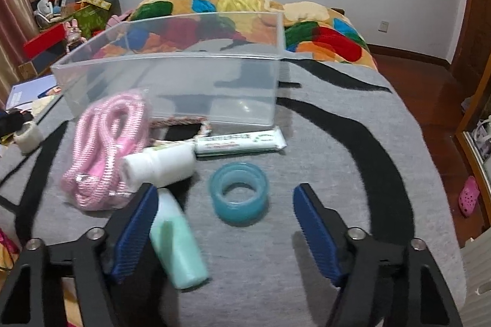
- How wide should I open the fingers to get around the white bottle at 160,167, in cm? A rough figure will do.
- 3 cm.
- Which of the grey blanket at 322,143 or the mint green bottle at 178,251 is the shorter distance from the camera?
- The mint green bottle.
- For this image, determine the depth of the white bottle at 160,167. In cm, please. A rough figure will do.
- 14 cm.
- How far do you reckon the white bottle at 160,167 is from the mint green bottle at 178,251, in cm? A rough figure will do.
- 6 cm.
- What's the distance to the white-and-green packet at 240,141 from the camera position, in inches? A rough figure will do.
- 7 in.
